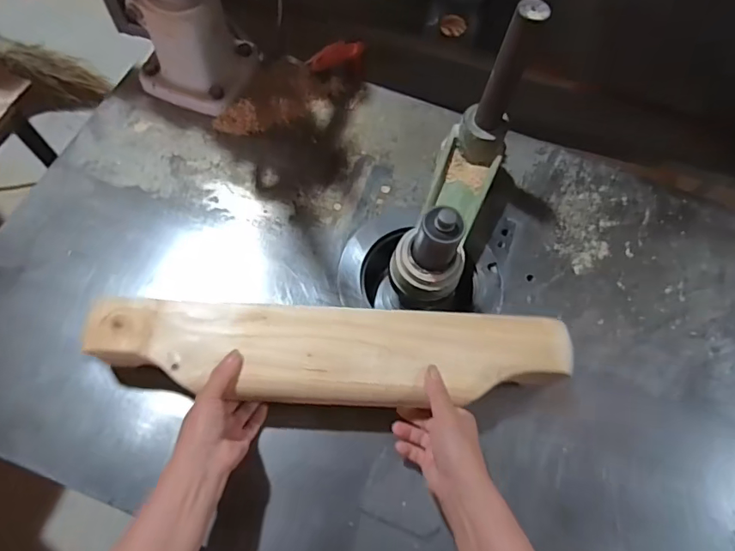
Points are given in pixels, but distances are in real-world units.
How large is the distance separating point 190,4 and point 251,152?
195 mm

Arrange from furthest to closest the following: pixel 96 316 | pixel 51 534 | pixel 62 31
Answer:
pixel 62 31
pixel 51 534
pixel 96 316

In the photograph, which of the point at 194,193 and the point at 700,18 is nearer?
the point at 194,193

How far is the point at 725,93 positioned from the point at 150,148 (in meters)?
1.010

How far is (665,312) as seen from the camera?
64.4 centimetres

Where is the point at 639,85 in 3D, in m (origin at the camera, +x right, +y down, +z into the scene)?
(0.614, -0.430, 1.092)

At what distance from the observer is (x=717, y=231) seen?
704 millimetres

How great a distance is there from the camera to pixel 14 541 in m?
1.377

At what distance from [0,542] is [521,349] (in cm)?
160.3

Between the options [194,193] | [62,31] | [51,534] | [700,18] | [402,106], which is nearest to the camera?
[194,193]

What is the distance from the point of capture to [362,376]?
0.505 metres

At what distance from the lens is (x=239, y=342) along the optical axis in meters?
0.502

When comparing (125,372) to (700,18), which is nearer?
(125,372)

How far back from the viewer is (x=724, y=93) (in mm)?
903

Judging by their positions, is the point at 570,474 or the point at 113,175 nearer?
the point at 570,474

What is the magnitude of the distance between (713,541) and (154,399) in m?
0.642

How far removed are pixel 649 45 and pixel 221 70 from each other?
92.6 cm

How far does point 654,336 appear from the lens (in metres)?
0.629

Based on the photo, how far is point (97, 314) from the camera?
1.648 feet

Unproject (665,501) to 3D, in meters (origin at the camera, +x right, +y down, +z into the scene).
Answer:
(0.337, 0.256, 0.546)

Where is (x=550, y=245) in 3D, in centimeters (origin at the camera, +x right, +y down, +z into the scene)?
(25.5, -4.2, 67.2)

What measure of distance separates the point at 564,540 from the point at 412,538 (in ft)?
0.554

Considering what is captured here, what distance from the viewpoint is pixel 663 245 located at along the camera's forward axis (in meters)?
0.684
